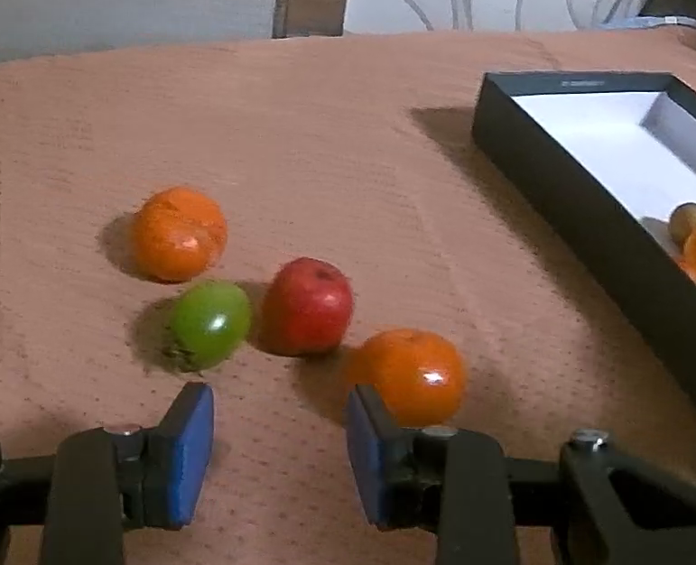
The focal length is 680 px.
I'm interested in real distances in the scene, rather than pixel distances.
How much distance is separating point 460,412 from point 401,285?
0.225 ft

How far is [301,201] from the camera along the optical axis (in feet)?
1.064

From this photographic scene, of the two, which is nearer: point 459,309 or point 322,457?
point 322,457

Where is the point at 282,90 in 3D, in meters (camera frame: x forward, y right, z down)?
(0.409, -0.040, -0.120)

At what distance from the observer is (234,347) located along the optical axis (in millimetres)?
239

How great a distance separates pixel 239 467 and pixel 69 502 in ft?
0.450

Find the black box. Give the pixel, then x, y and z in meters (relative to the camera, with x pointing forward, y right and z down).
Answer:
[599, 209], at (0.300, 0.118, -0.033)

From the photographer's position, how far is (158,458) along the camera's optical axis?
10.9 centimetres

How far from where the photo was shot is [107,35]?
0.485 metres

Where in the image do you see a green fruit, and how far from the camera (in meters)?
(209, 322), 0.229 meters

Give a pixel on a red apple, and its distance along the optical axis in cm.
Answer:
(309, 306), 23.9 cm

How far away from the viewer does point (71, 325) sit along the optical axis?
0.804 ft

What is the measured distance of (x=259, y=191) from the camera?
0.326 m

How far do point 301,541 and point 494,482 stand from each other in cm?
12.2

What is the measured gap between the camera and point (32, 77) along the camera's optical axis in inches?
15.28

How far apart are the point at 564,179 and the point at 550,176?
1.2 cm

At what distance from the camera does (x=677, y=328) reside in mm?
265

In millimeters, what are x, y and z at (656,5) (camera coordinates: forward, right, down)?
(686, 370, -315)

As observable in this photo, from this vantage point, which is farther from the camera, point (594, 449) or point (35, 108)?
point (35, 108)

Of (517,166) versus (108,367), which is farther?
(517,166)
